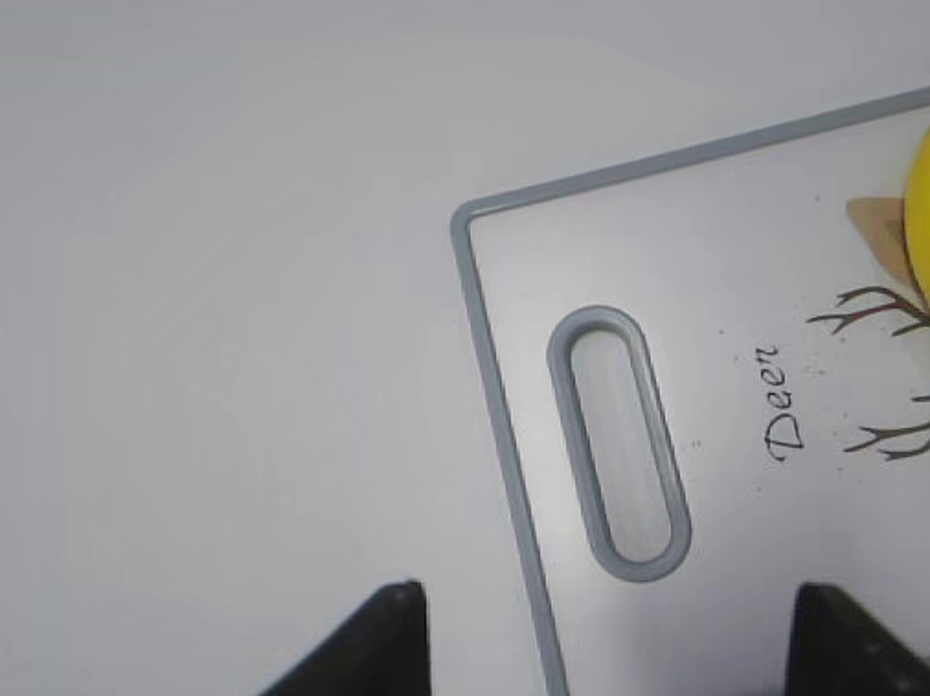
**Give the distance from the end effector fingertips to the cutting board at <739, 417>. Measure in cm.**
24.6

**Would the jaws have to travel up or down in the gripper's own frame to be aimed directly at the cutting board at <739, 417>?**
down

